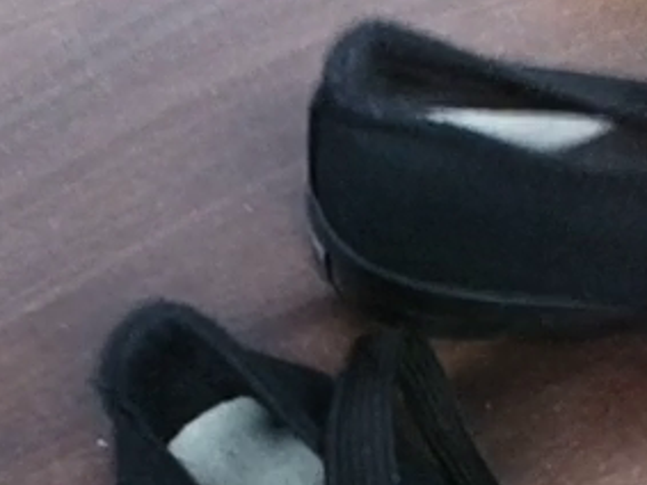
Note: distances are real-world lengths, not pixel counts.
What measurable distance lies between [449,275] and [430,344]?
0.112ft

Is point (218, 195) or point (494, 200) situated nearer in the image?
point (494, 200)

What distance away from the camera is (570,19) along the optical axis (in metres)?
0.248

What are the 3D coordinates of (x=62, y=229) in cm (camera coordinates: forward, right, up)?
(21.4, -7.5, 0.5)

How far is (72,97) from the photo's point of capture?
0.236 m

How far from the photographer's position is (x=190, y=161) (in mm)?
223

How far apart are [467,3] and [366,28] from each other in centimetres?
11.8

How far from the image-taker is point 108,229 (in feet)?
0.698

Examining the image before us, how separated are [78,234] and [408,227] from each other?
0.336 feet

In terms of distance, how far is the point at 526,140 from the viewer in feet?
0.532

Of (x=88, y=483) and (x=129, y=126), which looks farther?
(x=129, y=126)

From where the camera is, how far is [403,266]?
0.166 metres

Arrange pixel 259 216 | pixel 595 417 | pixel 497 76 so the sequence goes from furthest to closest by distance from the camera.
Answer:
pixel 259 216 → pixel 595 417 → pixel 497 76

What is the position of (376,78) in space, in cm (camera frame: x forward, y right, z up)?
(14.7, 1.0, 3.2)

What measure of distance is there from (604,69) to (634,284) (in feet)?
0.358

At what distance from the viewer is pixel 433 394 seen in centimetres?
16.3

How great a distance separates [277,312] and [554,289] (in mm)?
73

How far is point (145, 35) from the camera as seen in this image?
0.811 ft

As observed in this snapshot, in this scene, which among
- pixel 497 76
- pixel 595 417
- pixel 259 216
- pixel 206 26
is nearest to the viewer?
pixel 497 76

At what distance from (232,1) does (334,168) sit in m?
0.121

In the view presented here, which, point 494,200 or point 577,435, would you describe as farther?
point 577,435

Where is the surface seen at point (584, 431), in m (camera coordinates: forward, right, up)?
(0.182, 0.066, -0.047)

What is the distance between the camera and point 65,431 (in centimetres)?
18.6
